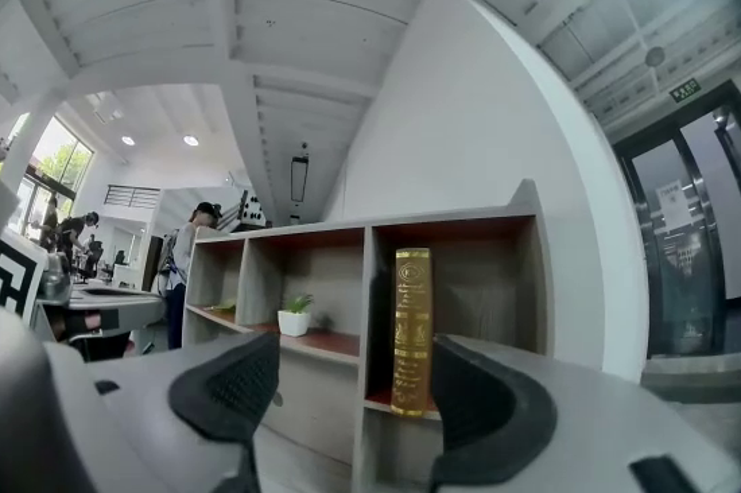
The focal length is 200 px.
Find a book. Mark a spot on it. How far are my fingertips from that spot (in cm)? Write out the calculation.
Where the fingertips would meet: at (344, 334), depth ≈ 10.7 cm
Book: at (410, 330), depth ≈ 23.9 cm
Forward = object depth − fingertip depth = 23.9 − 10.7 = 13.2 cm
Right of the fingertips ≈ 7.4 cm
Down from the fingertips ≈ 6.3 cm
Total distance = √(forward² + right² + down²) = √(13.2² + 7.4² + 6.3²) = 16.4 cm
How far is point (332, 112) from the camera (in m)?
1.886
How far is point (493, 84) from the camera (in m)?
0.412
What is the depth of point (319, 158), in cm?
263.5
